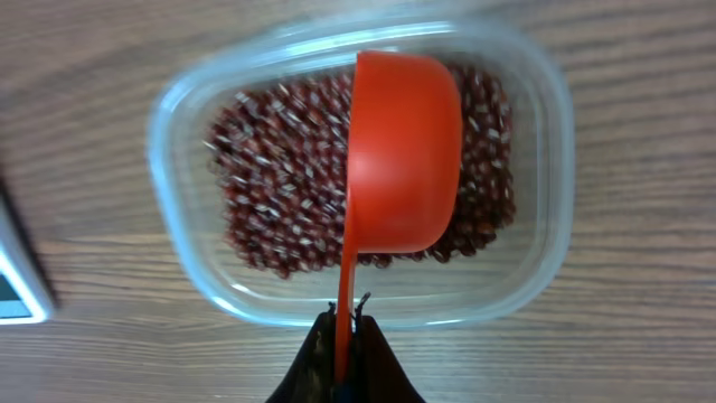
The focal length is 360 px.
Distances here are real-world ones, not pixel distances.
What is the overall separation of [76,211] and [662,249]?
14.46 inches

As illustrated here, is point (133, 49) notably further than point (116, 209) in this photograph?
No

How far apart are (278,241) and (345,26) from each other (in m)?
0.115

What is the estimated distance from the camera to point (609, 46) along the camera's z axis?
0.170 meters

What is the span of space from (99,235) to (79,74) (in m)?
0.109

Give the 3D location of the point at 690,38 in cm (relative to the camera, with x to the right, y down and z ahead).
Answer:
(15.3, -7.3, 16.5)

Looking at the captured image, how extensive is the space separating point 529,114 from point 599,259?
92mm

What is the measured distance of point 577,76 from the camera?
0.176 meters

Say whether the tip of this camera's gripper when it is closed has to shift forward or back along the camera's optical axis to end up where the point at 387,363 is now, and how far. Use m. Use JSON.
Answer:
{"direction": "back", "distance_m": 0.028}

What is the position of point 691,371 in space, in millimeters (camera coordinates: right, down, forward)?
(200, 102, 215)

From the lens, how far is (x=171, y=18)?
20.0 centimetres

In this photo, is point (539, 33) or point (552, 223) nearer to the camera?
point (539, 33)

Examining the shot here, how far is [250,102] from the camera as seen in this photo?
0.531ft

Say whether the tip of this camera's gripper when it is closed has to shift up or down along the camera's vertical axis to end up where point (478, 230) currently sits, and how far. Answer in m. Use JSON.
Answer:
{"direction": "up", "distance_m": 0.021}

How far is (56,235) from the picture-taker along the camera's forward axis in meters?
0.262

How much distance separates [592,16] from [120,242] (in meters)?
0.312

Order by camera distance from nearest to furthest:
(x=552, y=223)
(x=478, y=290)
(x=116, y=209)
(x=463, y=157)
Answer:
(x=463, y=157) < (x=552, y=223) < (x=478, y=290) < (x=116, y=209)

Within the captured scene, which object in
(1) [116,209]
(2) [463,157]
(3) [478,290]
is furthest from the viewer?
(1) [116,209]

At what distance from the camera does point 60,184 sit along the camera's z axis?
24.7 cm

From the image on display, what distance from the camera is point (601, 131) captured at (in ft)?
0.598

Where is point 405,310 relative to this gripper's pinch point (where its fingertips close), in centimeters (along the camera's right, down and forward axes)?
(3.3, 3.7, 14.0)

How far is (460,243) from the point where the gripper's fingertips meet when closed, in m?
0.092

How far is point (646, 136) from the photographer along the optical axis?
0.589 ft

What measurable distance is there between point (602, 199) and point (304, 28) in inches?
7.18

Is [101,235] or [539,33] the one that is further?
[101,235]

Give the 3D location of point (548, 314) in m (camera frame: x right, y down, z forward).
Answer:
(0.117, 0.069, 0.219)

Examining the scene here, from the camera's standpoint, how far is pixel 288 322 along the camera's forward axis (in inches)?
9.95
